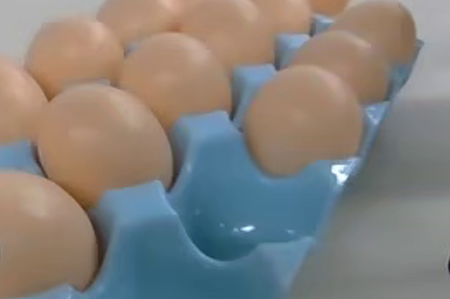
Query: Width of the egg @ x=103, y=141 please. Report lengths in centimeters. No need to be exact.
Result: 4 centimeters
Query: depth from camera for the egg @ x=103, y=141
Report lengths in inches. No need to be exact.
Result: 8 inches
